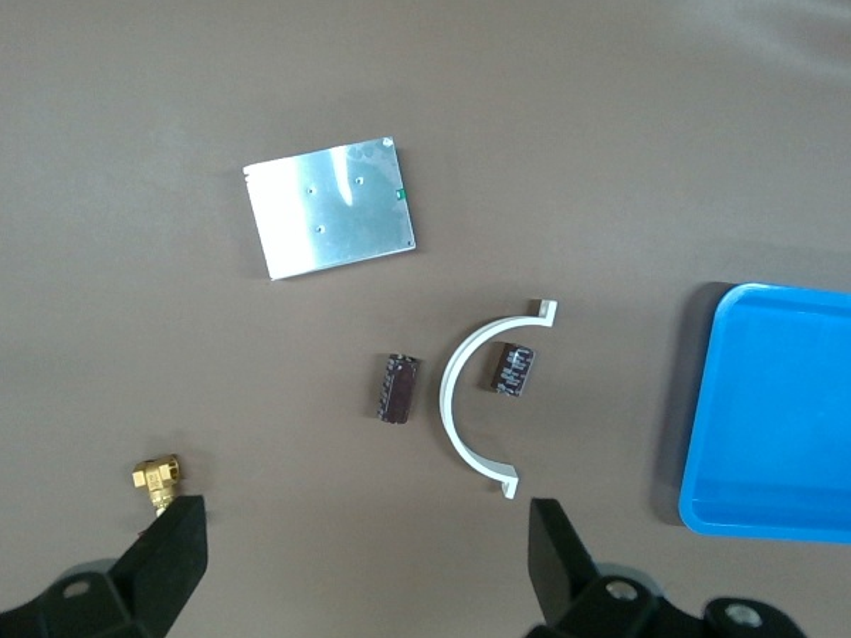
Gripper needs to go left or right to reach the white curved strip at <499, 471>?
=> right
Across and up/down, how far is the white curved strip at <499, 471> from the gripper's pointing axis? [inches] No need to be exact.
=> Shift 4 inches to the right and 5 inches down.
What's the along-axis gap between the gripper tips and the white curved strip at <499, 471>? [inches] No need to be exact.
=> 15 inches more.
